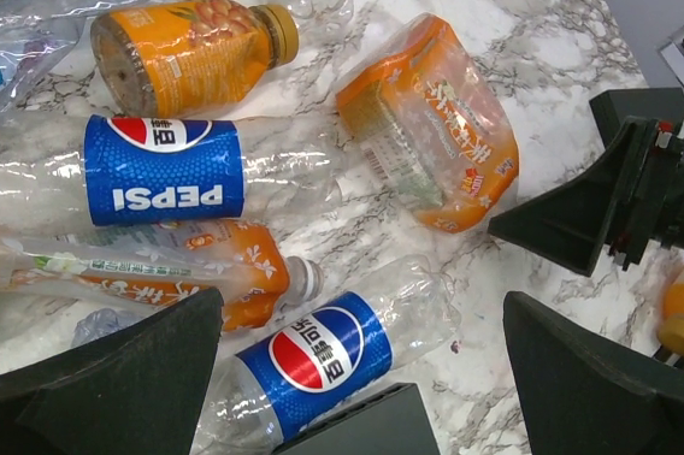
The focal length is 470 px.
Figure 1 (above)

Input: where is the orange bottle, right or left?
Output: Left
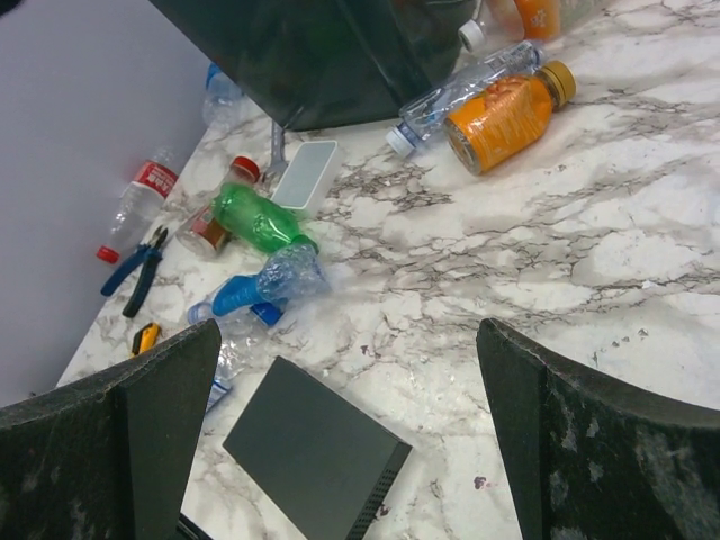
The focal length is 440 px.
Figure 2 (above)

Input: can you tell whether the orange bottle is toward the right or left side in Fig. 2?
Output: Right
